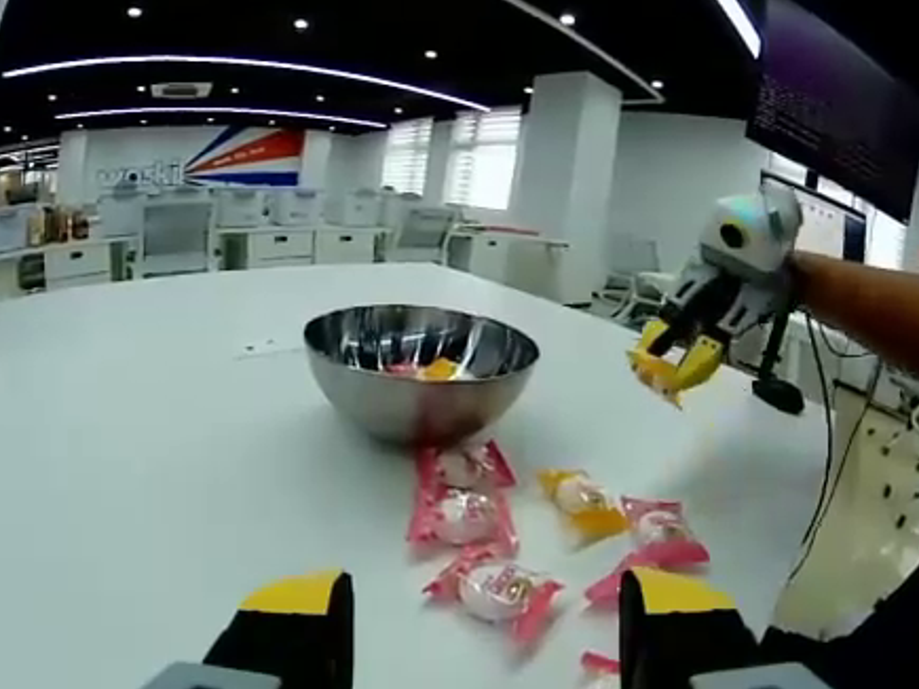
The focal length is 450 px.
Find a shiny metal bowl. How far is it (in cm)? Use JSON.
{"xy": [368, 349], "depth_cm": 42.1}
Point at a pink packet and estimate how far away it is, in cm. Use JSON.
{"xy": [495, 588], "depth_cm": 21.2}
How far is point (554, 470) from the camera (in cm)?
36.8
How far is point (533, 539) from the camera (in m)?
0.282
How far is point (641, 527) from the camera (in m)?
0.286
